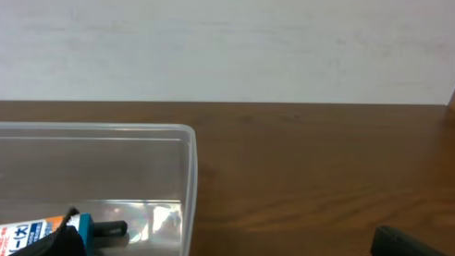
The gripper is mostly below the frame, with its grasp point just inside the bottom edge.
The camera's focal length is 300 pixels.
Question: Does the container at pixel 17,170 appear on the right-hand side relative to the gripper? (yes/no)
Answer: no

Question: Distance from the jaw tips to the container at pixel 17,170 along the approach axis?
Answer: 21.2 cm

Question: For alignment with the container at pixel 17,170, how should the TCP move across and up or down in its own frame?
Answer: left 23.1 cm / down 9.5 cm

